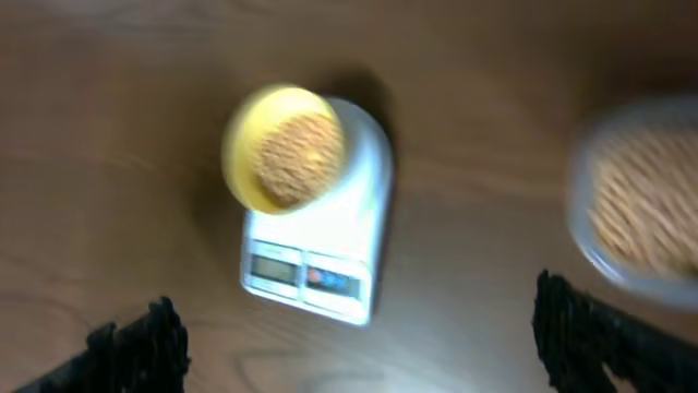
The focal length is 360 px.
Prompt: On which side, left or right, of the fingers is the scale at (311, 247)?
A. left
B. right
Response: A

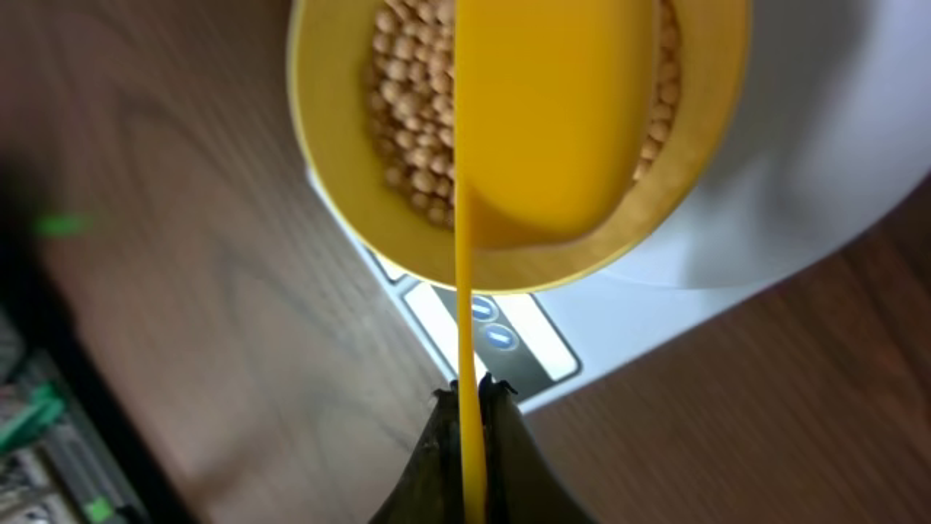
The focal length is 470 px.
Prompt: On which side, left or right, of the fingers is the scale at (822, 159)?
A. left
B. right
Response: B

